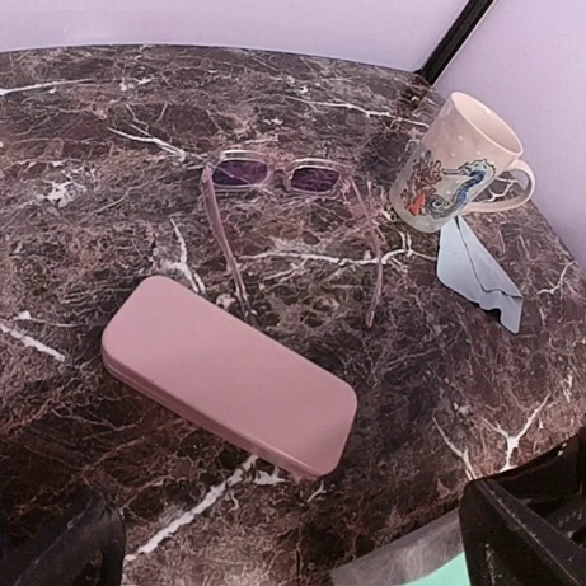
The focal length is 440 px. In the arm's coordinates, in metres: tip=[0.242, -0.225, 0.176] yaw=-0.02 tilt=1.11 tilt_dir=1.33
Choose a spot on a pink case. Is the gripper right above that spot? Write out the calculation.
Pink case: pixel (186, 354)
Where the gripper would land: (177, 538)
Offset right in the picture ~ -0.009 m, after correcting for the viewing angle (in raw pixels, the point is right of the landing spot)
Offset up in the picture ~ 0.105 m
Picture right, in the arm's axes = (cos(yaw), sin(yaw)) = (cos(-0.02), sin(-0.02)) = (1.000, -0.020)
Picture up, in the arm's axes = (-sin(yaw), cos(yaw)) = (0.020, 1.000)
Move = offset right * picture right + offset up * picture up = -0.009 * (1.000, -0.020) + 0.105 * (0.020, 1.000) = (-0.007, 0.105) m
Target = tip + move = (0.242, -0.225) + (-0.007, 0.105) = (0.235, -0.120) m
Length of the move = sqrt((-0.007)**2 + 0.105**2) = 0.105 m
Lined up (within 0.02 m)? 0.105 >= 0.02, so no
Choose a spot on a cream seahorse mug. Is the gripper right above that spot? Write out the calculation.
Cream seahorse mug: pixel (468, 146)
Where the gripper would land: (177, 538)
Offset right in the picture ~ 0.202 m
Offset up in the picture ~ 0.309 m
Picture right, in the arm's axes = (cos(yaw), sin(yaw)) = (cos(-0.02), sin(-0.02)) = (1.000, -0.020)
Picture up, in the arm's axes = (-sin(yaw), cos(yaw)) = (0.020, 1.000)
Move = offset right * picture right + offset up * picture up = 0.202 * (1.000, -0.020) + 0.309 * (0.020, 1.000) = (0.208, 0.305) m
Target = tip + move = (0.242, -0.225) + (0.208, 0.305) = (0.450, 0.080) m
Length of the move = sqrt(0.208**2 + 0.305**2) = 0.369 m
Lined up (within 0.02 m)? 0.369 >= 0.02, so no
